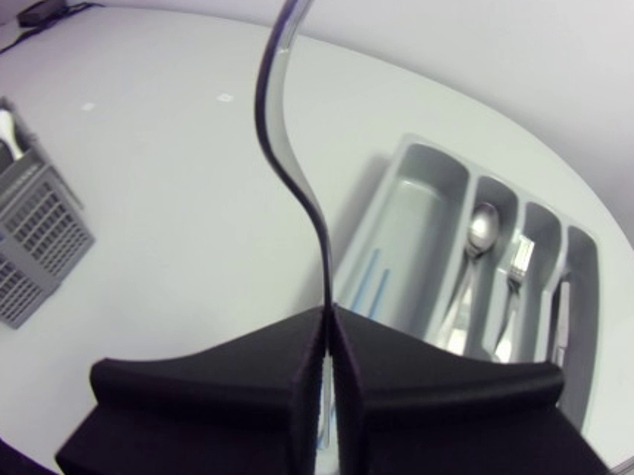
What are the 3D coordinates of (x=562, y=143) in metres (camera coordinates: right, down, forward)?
(0.486, -0.184, 0.514)

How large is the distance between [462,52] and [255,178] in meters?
0.436

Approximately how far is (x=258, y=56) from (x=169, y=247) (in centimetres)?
38.4

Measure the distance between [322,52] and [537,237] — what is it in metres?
0.473

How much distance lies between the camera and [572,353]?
27.0 centimetres

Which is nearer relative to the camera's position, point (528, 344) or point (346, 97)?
point (528, 344)

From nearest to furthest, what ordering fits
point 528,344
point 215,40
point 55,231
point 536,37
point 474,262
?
point 55,231, point 528,344, point 474,262, point 536,37, point 215,40

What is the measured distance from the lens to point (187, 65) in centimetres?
48.5

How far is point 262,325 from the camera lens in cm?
28.0

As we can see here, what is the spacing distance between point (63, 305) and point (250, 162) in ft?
0.861

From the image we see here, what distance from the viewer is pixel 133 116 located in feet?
1.326

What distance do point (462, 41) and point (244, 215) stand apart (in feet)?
1.556

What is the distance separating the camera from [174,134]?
0.391 meters

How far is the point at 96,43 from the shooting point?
53.2 centimetres

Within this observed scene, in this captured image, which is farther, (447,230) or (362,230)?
(447,230)

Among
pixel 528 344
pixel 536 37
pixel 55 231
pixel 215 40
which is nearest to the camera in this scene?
pixel 55 231

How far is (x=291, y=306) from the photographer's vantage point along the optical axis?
0.961ft

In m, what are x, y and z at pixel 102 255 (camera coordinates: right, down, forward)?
(-0.221, 0.020, 0.293)

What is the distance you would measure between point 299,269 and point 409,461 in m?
0.278

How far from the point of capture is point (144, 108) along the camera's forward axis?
41.6cm

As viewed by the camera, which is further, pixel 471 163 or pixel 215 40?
pixel 215 40

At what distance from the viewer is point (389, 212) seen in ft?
1.177

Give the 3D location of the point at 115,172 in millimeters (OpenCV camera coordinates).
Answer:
(-246, -76, 349)
